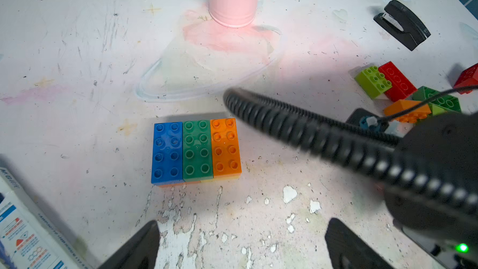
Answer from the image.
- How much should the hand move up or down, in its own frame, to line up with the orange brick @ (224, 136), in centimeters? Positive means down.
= 2.7
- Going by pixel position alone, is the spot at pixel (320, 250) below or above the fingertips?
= below
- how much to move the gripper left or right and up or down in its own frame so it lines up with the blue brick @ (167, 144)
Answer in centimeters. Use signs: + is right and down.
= -8.6, 2.9
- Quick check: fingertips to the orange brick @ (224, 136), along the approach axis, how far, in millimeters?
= 122
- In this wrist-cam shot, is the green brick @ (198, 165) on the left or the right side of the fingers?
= left
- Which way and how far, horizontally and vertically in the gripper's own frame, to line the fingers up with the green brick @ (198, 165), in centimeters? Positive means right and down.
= -5.0, 4.5
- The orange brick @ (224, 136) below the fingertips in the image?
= no
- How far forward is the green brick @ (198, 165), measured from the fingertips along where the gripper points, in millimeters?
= 94
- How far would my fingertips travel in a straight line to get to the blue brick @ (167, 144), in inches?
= 5.6
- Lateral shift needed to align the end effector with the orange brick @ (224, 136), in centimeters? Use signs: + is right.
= -2.2
